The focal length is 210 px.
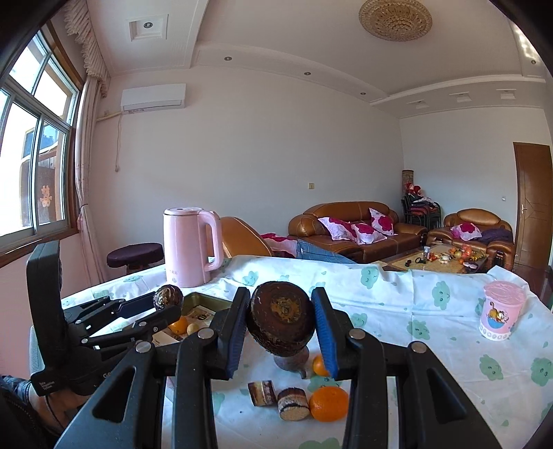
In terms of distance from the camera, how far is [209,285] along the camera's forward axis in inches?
22.23

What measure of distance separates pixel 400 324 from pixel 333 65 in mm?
3321

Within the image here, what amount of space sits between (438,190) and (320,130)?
102.51 inches

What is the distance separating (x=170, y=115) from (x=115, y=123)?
0.728 metres

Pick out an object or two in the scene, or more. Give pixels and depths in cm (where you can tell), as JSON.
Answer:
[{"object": "table", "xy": [397, 304], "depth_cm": 37.9}, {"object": "pink printed cup", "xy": [501, 311]}]

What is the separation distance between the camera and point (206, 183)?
7.496 feet

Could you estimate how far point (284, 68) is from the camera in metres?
2.281

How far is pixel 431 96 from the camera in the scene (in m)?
2.340

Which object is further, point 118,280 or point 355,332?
point 118,280

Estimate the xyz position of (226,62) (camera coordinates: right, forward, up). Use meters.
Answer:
(-0.680, 1.993, 2.287)

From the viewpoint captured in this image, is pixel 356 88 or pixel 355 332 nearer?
pixel 355 332

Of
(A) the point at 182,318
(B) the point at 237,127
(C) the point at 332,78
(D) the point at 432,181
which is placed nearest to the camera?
(A) the point at 182,318

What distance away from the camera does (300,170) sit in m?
2.798

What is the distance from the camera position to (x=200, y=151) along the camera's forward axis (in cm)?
220.0

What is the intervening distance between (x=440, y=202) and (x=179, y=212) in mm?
4363

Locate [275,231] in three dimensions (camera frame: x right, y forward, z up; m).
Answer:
(-0.041, 2.751, 0.083)

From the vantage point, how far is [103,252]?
5.955 feet

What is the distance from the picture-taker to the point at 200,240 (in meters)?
0.561
